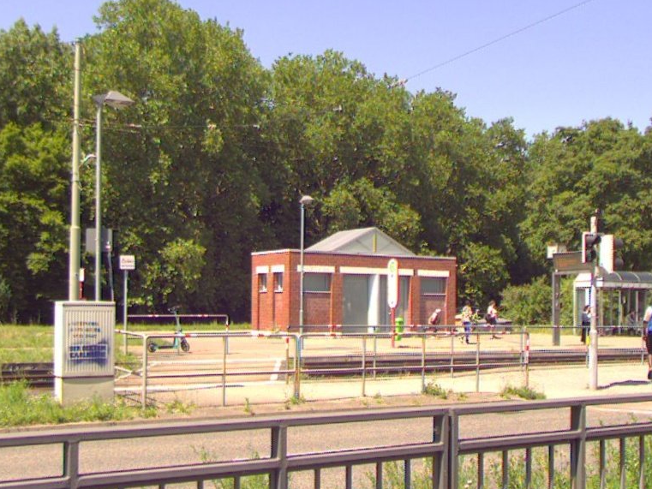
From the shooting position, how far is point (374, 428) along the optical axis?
10443 millimetres

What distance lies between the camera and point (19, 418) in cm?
1009

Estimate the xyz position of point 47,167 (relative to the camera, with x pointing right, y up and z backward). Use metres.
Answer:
(-17.06, 4.51, -51.02)

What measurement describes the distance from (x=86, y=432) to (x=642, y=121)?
201 feet

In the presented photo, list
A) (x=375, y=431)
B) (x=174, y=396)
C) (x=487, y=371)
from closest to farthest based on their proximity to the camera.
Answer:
1. (x=375, y=431)
2. (x=174, y=396)
3. (x=487, y=371)

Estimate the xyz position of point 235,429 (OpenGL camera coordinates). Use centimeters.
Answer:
(-116, -226, -1057)

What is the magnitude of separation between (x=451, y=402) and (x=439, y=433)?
396 cm

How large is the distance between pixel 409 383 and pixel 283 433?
568cm

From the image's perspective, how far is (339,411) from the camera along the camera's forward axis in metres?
12.4

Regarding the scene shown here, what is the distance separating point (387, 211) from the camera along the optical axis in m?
68.2

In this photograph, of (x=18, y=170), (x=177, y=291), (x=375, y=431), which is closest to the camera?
(x=375, y=431)

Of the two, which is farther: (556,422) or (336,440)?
(556,422)

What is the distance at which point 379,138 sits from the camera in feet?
229

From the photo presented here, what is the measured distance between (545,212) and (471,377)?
48.8 metres

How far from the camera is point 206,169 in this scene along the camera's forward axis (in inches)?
2262

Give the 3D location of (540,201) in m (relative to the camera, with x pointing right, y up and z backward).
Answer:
(15.66, 2.96, -63.40)

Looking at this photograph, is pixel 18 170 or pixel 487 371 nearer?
pixel 487 371

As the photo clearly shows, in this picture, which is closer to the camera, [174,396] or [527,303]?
[174,396]

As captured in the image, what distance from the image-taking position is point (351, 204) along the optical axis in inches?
2693

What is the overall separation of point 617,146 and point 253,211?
93.3ft

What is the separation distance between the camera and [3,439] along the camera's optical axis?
370 inches

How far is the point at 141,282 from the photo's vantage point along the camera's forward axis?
180 ft

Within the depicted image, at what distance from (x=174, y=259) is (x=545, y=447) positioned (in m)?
45.7
